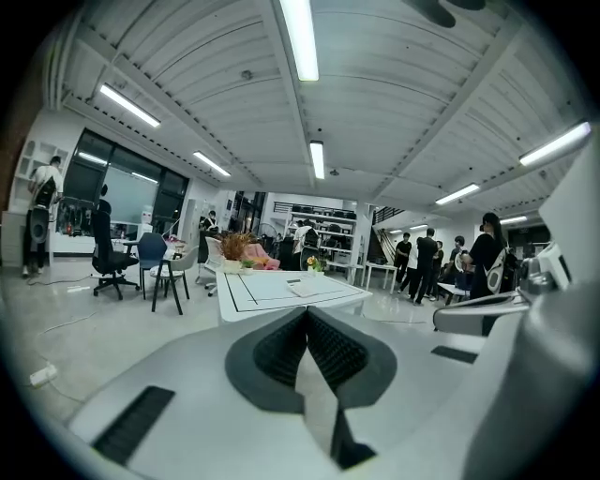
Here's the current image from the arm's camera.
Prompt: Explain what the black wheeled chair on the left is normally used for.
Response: It is used for sitting at a desk and rolling around easily.

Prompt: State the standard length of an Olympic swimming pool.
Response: An Olympic swimming pool is 50 metres long.

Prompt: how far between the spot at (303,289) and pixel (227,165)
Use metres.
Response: 4.01 m

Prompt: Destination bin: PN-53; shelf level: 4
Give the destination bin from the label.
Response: PN-53

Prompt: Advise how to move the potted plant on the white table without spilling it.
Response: Keep it upright and move slowly

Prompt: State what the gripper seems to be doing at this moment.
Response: Waiting empty, not holding anything

